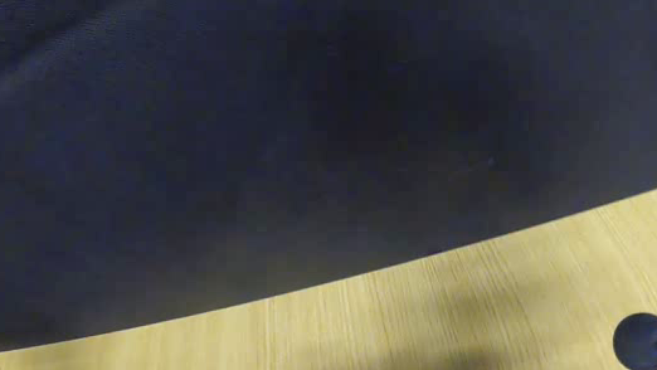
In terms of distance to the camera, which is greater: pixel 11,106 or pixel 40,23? pixel 11,106
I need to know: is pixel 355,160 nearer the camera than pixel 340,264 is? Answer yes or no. yes
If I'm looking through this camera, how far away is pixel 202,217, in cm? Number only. 21.8
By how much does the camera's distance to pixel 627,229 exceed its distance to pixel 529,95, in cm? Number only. 12.2
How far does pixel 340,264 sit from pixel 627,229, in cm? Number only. 26.9
